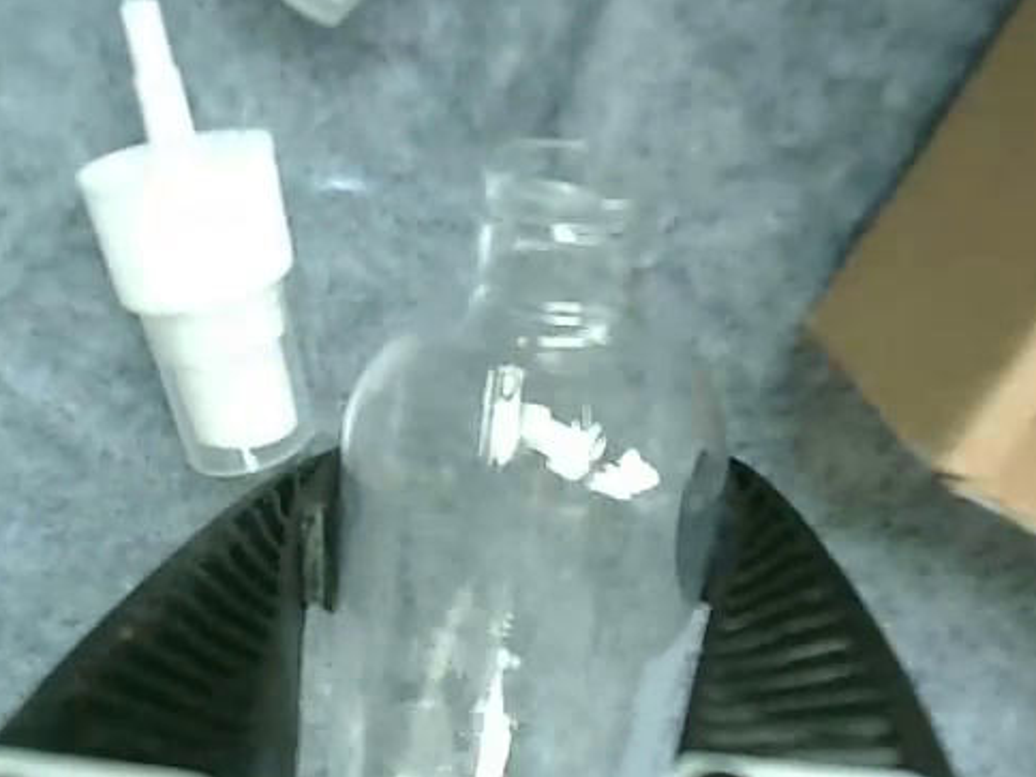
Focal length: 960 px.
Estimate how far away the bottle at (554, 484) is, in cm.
11.1
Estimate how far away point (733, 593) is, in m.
0.100
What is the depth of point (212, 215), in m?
0.110
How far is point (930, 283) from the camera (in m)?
0.108
